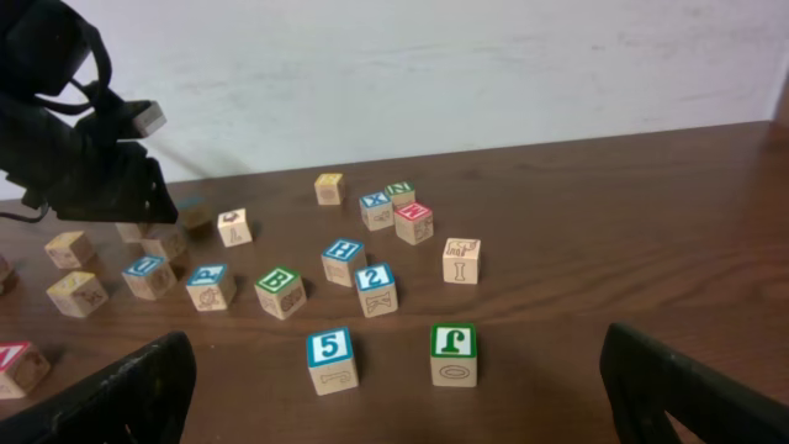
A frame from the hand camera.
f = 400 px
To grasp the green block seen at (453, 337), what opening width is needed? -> 3.0 cm or so.
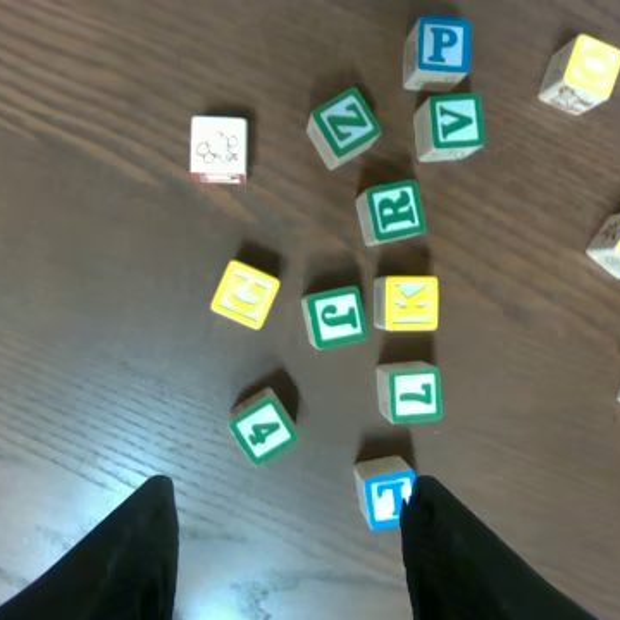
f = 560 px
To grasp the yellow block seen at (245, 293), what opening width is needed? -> 3.0 cm or so.
